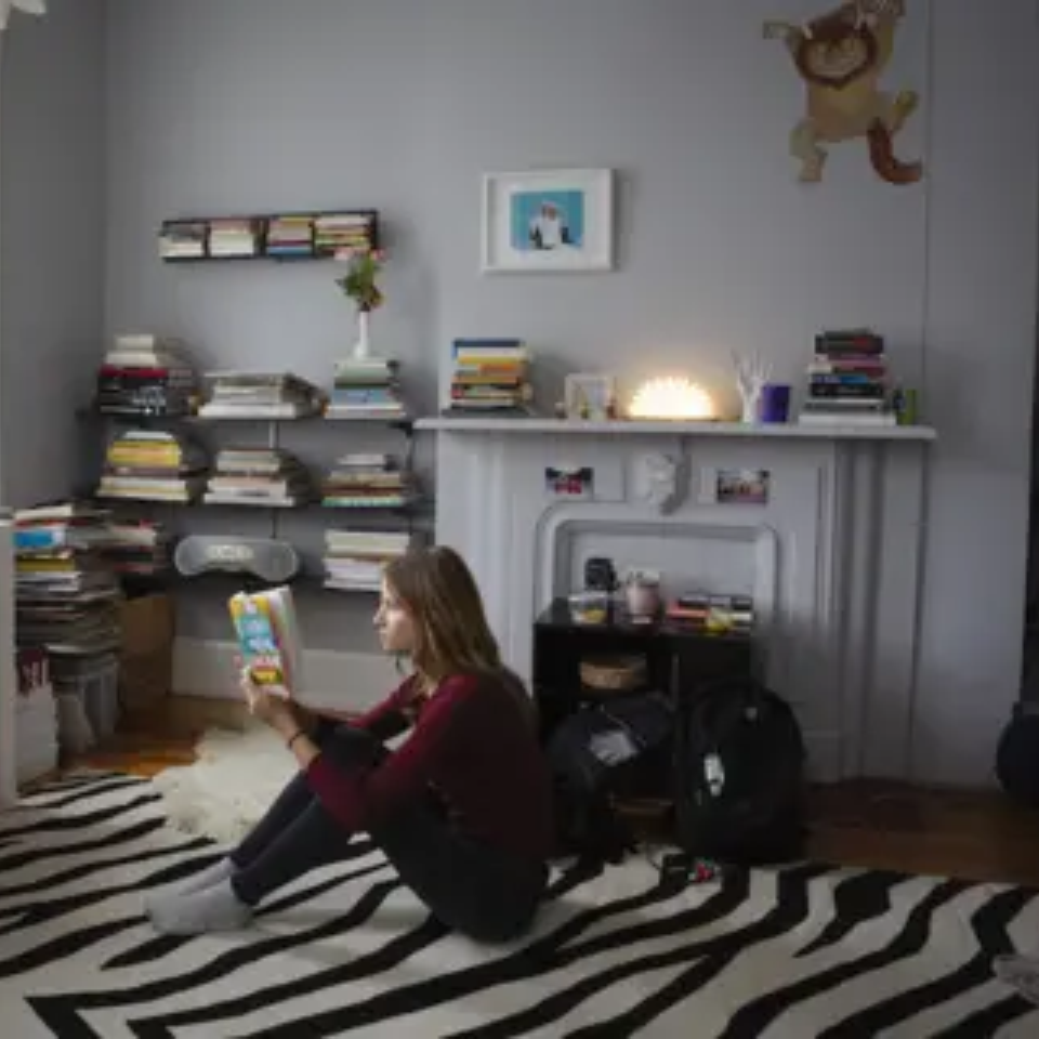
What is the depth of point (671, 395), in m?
3.793
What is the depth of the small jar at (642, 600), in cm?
365.6
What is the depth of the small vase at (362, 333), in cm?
426.6
